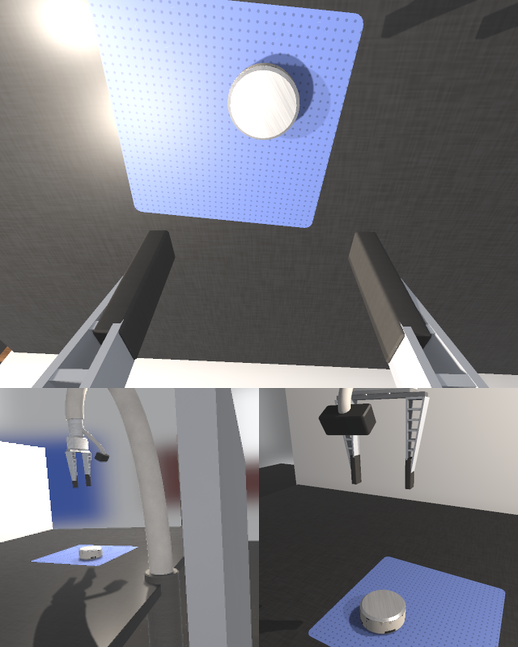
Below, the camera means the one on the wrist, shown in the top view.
Please identify which of pixel 52,17 and pixel 75,252 is nearest the camera.
[1] pixel 75,252
[2] pixel 52,17
Answer: 2
Range to the can at 263,101?
[1] 0.421 m
[2] 0.294 m
[3] 0.205 m
Answer: 2
How far back is pixel 326,233 relative to pixel 431,122, as seen by the camera?
[1] 0.112 m
[2] 0.023 m
[3] 0.051 m
Answer: 1
How far is pixel 208,145 from me, looking through this camera?
[1] 0.364 m
[2] 0.710 m
[3] 0.187 m
Answer: 1
Depth of pixel 409,139 from the viewer?
[1] 0.174 m
[2] 0.685 m
[3] 0.346 m
Answer: 3
Is pixel 489,52 in excess of 0.1 m from the lens?
[1] Yes
[2] No
Answer: 1
Distance between pixel 326,233 and the can at 263,101 please
[1] 0.256 m
[2] 0.530 m
Answer: 1
